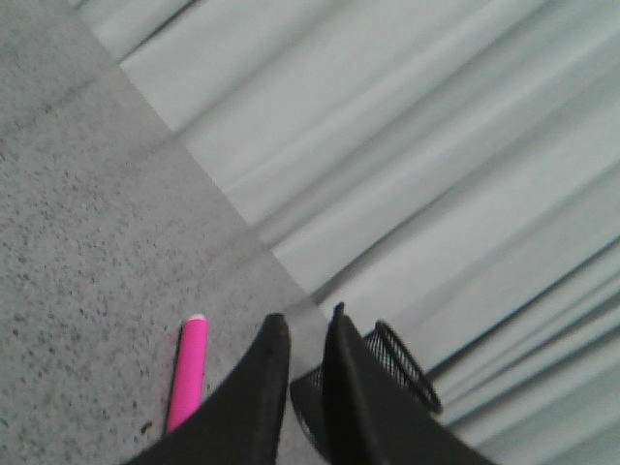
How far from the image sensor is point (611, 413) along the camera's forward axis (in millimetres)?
767

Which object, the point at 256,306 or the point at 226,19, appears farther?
the point at 226,19

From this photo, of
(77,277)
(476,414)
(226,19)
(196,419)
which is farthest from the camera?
(476,414)

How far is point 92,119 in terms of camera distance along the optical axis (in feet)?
1.343

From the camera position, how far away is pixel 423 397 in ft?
1.293

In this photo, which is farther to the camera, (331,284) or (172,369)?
(331,284)

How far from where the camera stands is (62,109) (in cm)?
37.2

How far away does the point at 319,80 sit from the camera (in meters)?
0.603

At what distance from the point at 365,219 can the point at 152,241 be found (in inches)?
13.43

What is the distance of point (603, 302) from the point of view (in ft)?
2.334

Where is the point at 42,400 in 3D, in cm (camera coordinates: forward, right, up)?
(19.2, -10.7, -7.5)

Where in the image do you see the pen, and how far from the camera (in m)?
(189, 373), 0.271 m

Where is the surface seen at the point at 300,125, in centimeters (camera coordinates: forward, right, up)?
(60.3, -1.2, 11.1)

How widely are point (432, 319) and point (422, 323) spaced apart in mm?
52

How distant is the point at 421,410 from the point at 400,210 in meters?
0.591

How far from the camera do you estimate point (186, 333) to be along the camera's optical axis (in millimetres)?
304

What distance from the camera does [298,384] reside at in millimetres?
413

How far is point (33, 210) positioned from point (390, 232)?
510mm
